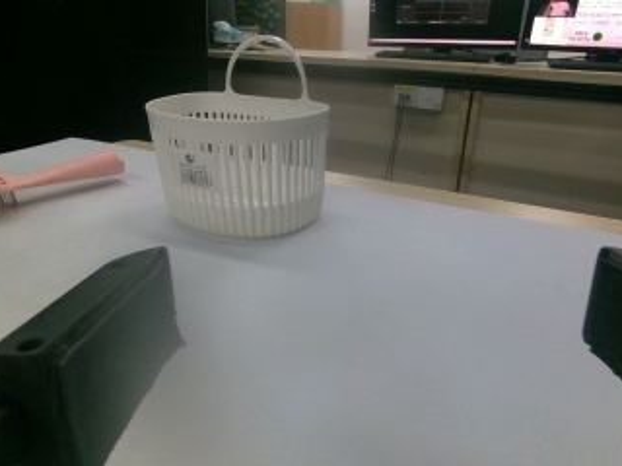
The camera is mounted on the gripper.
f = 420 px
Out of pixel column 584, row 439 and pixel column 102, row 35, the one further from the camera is pixel column 102, row 35.
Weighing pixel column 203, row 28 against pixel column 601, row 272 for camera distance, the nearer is pixel column 601, row 272.
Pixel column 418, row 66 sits 1356mm from the camera.
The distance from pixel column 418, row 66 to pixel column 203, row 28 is 702mm.
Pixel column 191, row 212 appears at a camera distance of 363mm.
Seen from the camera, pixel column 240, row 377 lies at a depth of 221mm.
